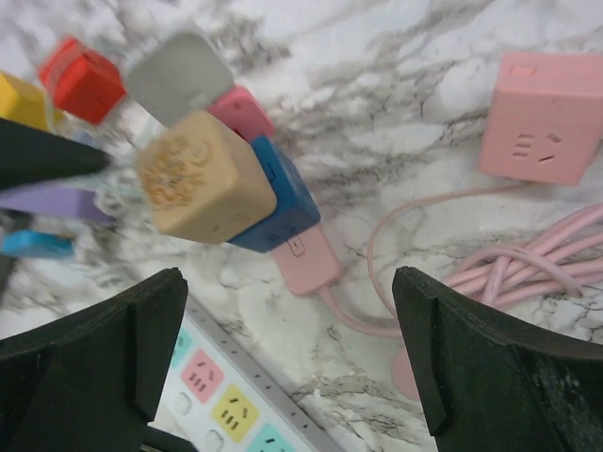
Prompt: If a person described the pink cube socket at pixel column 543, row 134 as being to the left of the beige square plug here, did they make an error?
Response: Yes.

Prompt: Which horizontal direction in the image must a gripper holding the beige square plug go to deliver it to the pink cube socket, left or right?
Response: Right.

